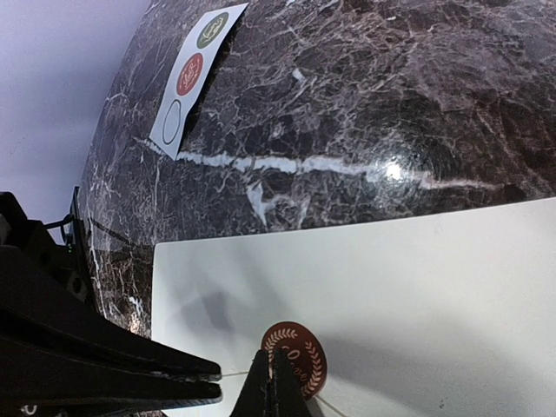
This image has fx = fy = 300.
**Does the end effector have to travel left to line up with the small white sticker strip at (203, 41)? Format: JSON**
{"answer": true}

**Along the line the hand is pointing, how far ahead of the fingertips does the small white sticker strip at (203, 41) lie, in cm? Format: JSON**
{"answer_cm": 15.2}

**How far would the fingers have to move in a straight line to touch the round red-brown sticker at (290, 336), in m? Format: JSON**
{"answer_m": 0.011}

